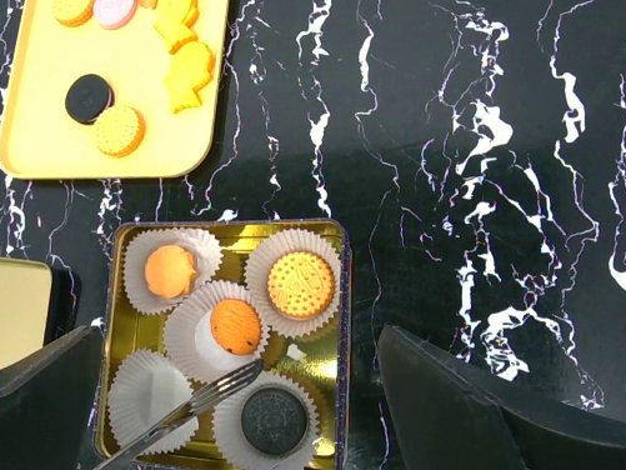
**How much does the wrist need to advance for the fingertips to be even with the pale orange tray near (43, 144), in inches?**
12.3 in.

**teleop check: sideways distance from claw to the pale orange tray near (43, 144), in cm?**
18.8 cm to the left.

